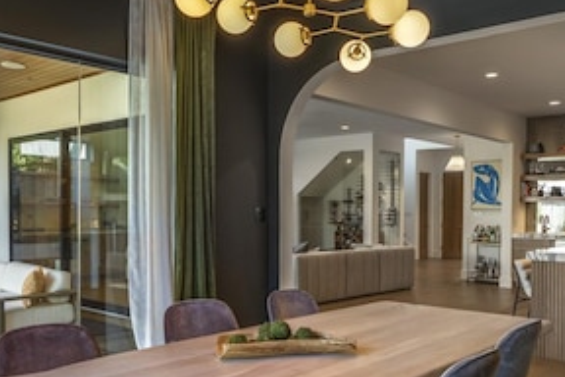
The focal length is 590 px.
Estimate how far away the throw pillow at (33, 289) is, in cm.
458.6
